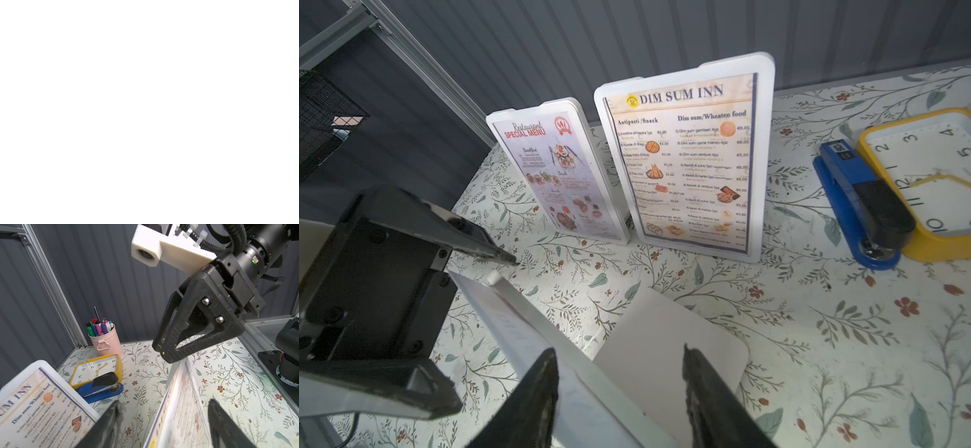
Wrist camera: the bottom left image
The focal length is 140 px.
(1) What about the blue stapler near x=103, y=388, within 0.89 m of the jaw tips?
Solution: Yes.
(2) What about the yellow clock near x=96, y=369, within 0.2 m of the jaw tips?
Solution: No.
